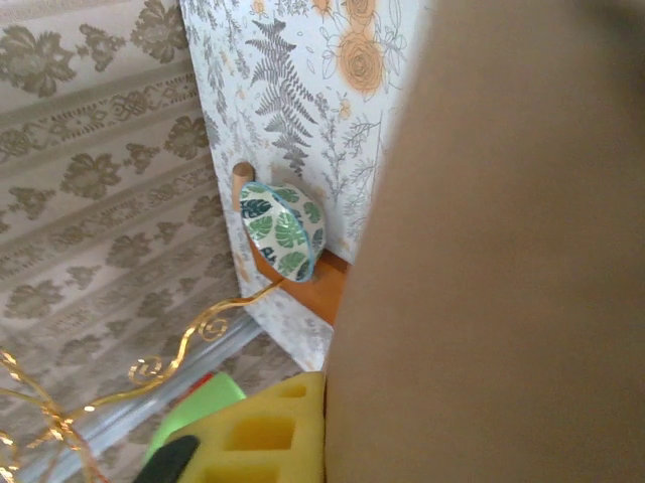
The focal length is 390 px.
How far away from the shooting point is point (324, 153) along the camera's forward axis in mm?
381

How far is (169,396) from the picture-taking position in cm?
81.7

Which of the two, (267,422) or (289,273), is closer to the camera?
(267,422)

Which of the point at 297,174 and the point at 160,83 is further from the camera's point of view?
the point at 160,83

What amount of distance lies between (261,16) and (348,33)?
10.6 cm

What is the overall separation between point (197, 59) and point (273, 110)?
0.146 m

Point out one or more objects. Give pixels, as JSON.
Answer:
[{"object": "cardboard panel", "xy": [504, 252]}]

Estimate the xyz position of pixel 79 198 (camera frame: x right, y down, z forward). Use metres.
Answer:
(-0.314, -0.054, 0.497)

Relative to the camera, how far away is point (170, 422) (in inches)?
14.63

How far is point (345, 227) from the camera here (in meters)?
0.419

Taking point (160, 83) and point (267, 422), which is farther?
point (160, 83)

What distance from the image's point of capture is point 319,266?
0.466 metres

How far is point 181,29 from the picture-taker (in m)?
0.468

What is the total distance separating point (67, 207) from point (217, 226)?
0.247m

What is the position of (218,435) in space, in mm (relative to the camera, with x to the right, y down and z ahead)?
(-18, 32, 64)

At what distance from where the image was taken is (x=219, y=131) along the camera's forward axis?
20.63 inches

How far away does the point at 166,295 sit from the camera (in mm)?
706

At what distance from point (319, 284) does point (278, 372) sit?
1.479ft
